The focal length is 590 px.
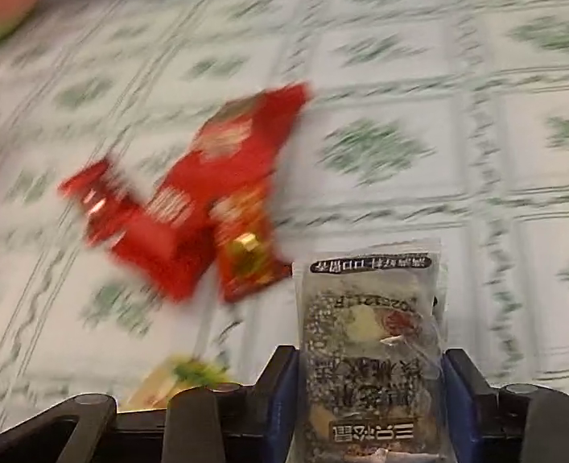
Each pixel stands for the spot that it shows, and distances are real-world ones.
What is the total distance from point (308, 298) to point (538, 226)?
0.112 metres

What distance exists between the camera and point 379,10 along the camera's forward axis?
1.199 feet

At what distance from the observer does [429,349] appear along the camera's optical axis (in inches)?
5.30

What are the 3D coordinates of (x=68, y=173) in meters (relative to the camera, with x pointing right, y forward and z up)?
(-0.122, 0.324, 0.032)

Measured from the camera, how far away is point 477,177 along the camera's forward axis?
0.795 feet

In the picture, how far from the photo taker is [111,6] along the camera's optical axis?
51.1cm

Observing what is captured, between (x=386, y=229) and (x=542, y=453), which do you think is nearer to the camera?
(x=542, y=453)

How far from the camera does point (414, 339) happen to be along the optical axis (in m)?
0.136

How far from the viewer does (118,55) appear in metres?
0.411

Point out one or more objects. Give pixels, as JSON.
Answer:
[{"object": "crinkly clear snack packet", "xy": [369, 370]}]

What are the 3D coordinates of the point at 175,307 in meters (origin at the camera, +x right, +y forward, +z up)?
(-0.044, 0.235, -0.030)

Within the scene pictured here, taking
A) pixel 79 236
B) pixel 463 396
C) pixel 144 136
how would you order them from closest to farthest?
1. pixel 463 396
2. pixel 79 236
3. pixel 144 136

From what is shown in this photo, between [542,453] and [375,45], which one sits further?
[375,45]

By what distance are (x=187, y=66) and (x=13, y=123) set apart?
133mm

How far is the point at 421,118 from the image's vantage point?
27.8 centimetres

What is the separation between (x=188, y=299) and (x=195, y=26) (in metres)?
0.250

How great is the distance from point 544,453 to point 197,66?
1.096ft

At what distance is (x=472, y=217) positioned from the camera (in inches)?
8.96
